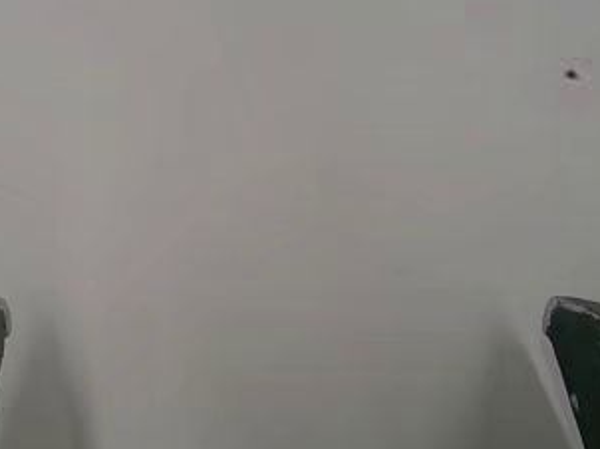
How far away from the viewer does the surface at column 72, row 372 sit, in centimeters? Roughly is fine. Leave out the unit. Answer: 11
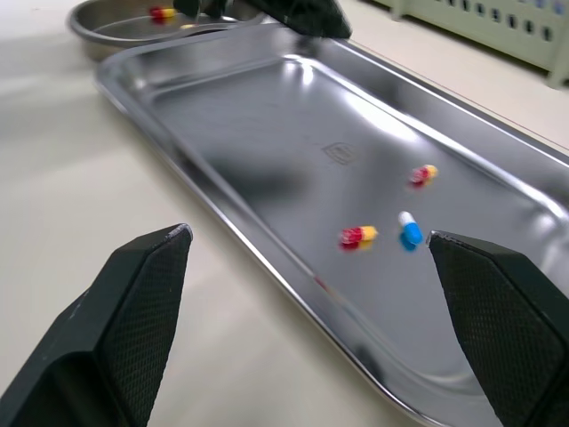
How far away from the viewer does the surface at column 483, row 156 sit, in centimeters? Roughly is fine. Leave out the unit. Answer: 24
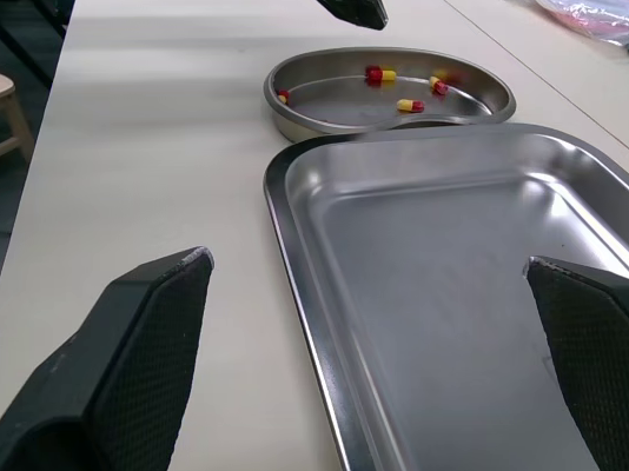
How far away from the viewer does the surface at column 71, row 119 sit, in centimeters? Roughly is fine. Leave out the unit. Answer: 30
